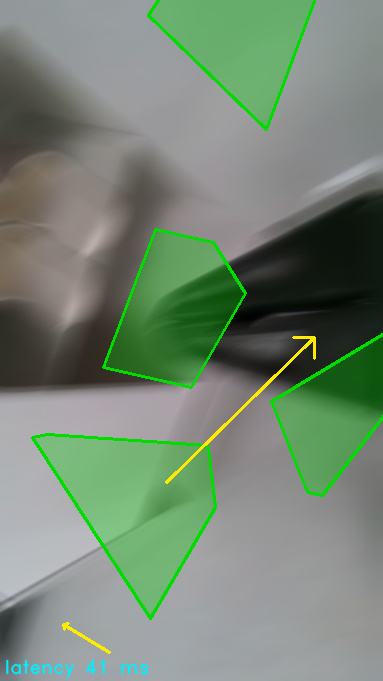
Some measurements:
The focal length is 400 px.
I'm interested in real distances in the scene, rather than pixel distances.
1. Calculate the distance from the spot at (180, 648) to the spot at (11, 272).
790 mm
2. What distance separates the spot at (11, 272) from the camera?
482 mm
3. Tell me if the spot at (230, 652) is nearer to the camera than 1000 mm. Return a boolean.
True
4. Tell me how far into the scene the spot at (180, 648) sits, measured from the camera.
774 mm
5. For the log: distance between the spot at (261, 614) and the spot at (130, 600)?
315 mm
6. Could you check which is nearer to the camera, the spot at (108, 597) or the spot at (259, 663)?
The spot at (259, 663)
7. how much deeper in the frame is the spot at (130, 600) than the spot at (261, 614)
158 mm
